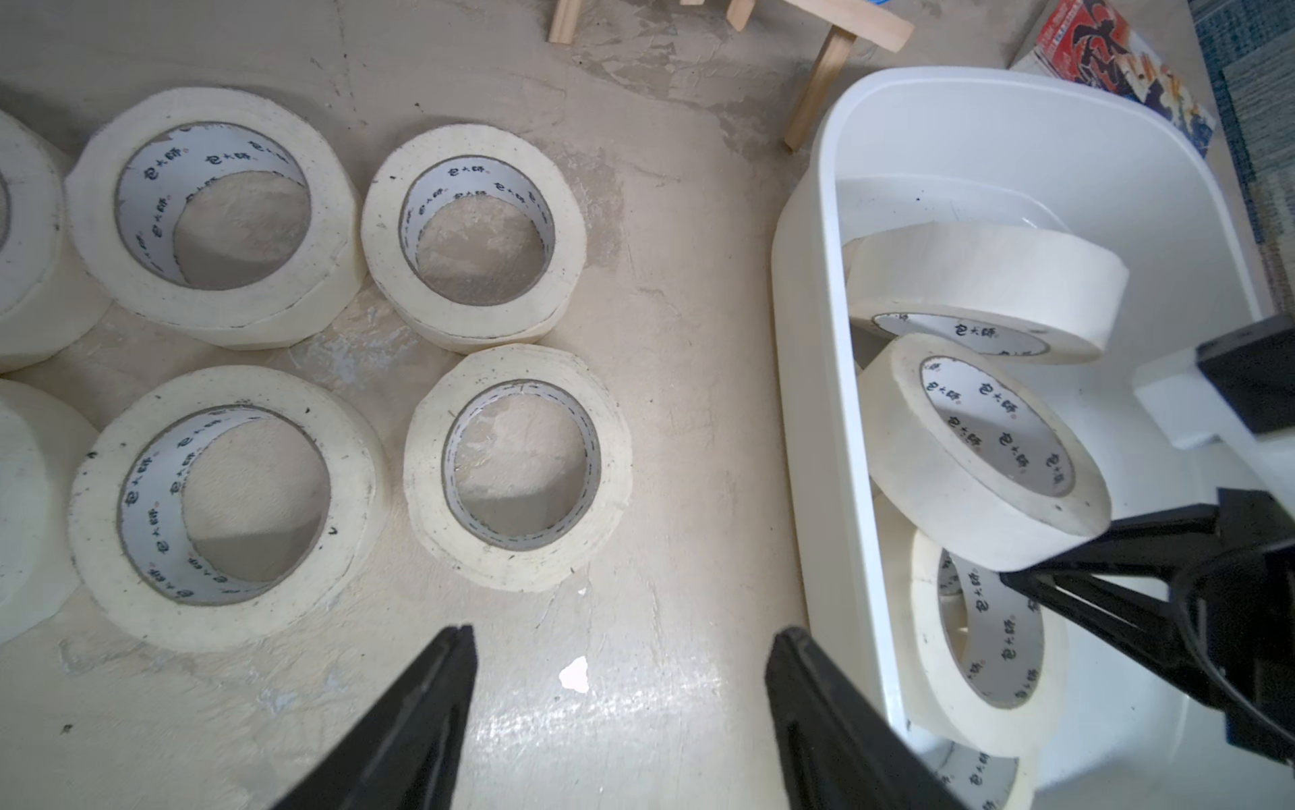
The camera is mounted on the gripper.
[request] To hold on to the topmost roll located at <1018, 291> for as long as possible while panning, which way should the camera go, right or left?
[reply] Right.
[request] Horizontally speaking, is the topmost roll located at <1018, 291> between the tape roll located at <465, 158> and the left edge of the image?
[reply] No.
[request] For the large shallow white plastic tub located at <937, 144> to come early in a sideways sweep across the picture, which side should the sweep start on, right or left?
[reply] Right.
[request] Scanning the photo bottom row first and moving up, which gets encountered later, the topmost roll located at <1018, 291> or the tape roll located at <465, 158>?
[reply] The tape roll.
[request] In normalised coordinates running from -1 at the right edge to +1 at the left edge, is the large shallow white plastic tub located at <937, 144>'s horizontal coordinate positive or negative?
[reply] Negative.
